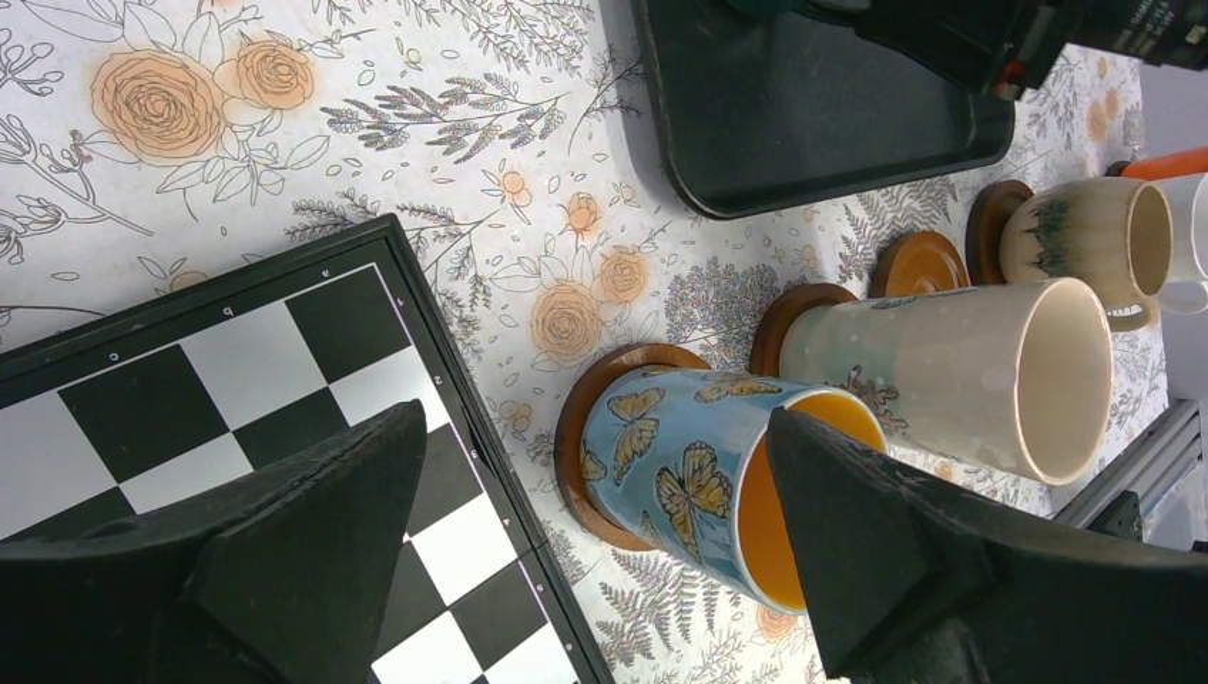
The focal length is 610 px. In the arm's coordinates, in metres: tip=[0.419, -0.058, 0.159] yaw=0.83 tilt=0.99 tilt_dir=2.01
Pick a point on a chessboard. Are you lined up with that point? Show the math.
Chessboard: pixel (215, 386)
Where the gripper would land if lowered straight down: (451, 396)
Offset right in the picture ≈ -0.084 m
Offset up in the picture ≈ 0.006 m
Picture right, in the arm's axes = (cos(yaw), sin(yaw)) = (cos(0.83), sin(0.83)) = (0.675, 0.738)
Picture up, in the arm's axes = (-sin(yaw), cos(yaw)) = (-0.738, 0.675)
Move = offset right × picture right + offset up × picture up = -0.084 × (0.675, 0.738) + 0.006 × (-0.738, 0.675) = (-0.061, -0.058) m
New position = tip + move = (0.419, -0.058) + (-0.061, -0.058) = (0.358, -0.116) m
Length of the move = √((-0.061)² + (-0.058)²) = 0.084 m
Lined up (within 0.02 m)? 0.084 ≥ 0.02, so no
